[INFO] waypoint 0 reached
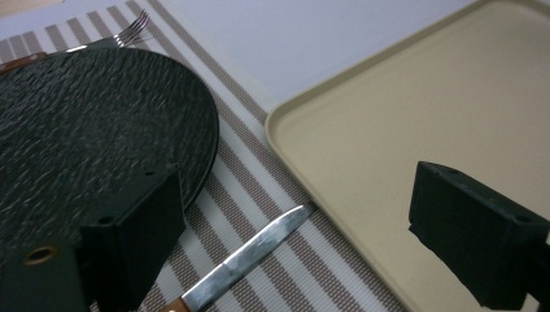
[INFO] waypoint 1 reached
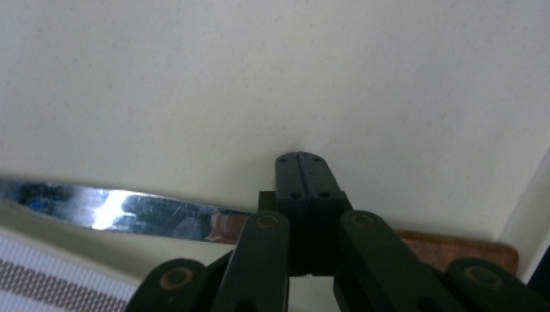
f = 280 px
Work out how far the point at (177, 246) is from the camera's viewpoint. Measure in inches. ~4.2 in.
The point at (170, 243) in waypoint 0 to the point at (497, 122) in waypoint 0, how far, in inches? ~11.3 in.
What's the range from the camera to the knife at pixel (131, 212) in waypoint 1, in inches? ~4.5 in.
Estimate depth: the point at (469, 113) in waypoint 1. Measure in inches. ~4.8 in.
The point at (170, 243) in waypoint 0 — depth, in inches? ~3.3 in.
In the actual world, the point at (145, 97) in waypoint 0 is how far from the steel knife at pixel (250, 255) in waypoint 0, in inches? ~6.4 in.
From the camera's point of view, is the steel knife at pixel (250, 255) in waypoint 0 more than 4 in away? Yes.
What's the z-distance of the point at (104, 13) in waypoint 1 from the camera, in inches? ~4.1 in.
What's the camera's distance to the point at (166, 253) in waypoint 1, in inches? ~4.2 in.
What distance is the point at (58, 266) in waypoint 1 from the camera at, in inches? ~4.5 in.
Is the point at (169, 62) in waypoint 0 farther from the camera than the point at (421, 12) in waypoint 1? Yes.
